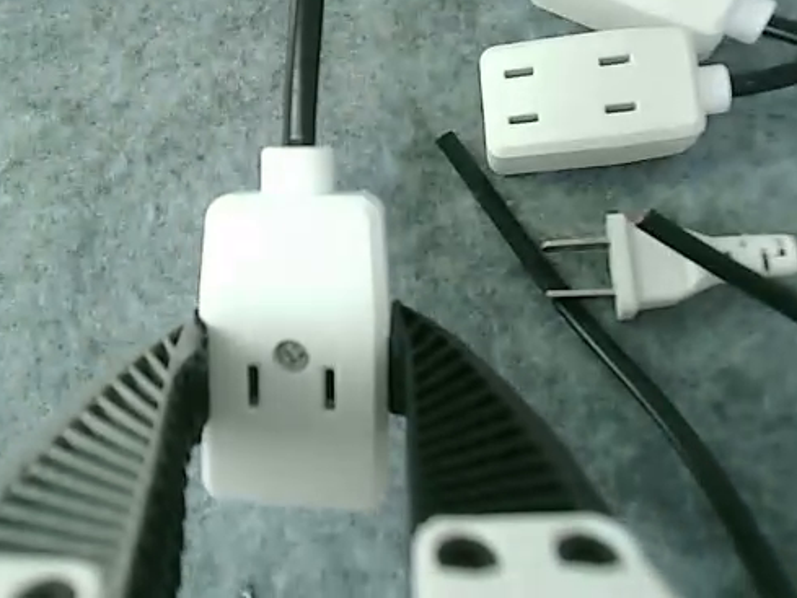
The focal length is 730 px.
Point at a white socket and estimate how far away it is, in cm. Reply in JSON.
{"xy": [294, 256], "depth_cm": 12.2}
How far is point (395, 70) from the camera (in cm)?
21.6
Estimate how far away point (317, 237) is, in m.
0.123
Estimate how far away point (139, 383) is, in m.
0.106
